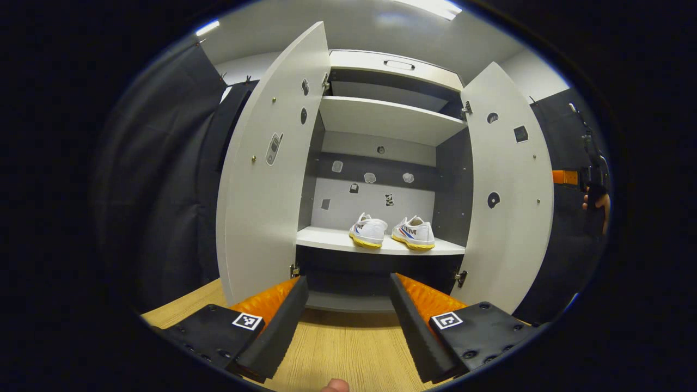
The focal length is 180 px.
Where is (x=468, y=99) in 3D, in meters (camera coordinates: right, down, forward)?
(0.394, -0.357, 0.378)

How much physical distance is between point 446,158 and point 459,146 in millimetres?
97

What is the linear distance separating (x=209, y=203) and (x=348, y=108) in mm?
877

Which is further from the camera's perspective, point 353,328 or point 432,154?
point 432,154

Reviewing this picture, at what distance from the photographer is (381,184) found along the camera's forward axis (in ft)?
2.208

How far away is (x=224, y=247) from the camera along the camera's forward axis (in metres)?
0.145

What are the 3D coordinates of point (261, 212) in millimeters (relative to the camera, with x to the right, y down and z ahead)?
(-123, 26, 228)

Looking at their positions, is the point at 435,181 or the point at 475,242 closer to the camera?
the point at 475,242

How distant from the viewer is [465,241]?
41.5 cm

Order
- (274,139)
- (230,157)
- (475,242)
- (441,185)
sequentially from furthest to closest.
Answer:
(441,185), (475,242), (274,139), (230,157)

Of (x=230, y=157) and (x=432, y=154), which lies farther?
(x=432, y=154)

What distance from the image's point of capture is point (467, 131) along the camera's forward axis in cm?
44.2

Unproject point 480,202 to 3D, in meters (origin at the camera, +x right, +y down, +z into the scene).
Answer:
(0.353, 0.018, 0.363)

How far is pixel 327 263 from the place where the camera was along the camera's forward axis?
640mm

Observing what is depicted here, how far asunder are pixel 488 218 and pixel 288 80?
537 mm

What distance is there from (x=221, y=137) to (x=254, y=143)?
2.973ft

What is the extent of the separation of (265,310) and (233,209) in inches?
5.00

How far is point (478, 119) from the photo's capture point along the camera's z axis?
1.151 ft

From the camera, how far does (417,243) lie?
37.3cm

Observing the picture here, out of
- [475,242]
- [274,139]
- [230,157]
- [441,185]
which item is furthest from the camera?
[441,185]

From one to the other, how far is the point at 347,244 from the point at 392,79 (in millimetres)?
633

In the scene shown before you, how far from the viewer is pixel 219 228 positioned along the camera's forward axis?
146 millimetres

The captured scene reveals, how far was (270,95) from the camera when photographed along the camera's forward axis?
18.6cm
